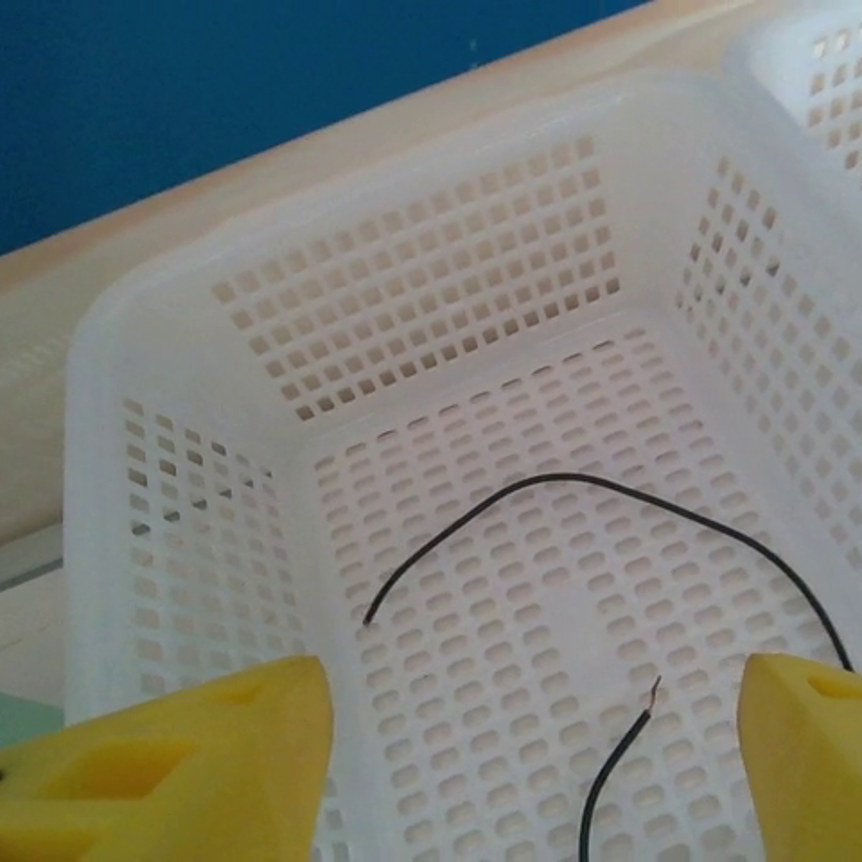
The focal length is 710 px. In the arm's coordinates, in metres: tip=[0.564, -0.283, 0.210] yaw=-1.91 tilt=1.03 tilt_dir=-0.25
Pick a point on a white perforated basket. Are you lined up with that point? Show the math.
White perforated basket: pixel (595, 282)
Spot straight below the gripper: (608, 809)
Offset right in the picture: about 0.009 m
Offset up in the picture: about 0.214 m
Picture right, in the arm's axes = (cos(yaw), sin(yaw)) = (cos(-1.91), sin(-1.91)) = (-0.333, -0.943)
Picture up, in the arm's axes = (-sin(yaw), cos(yaw)) = (0.943, -0.333)
Move = offset right * picture right + offset up * picture up = 0.009 * (-0.333, -0.943) + 0.214 * (0.943, -0.333) = (0.199, -0.080) m
New position = tip + move = (0.564, -0.283) + (0.199, -0.080) = (0.763, -0.363) m
Length of the move = sqrt(0.199^2 + (-0.080)^2) = 0.214 m
Lined up (within 0.02 m)? 0.214 >= 0.02, so no
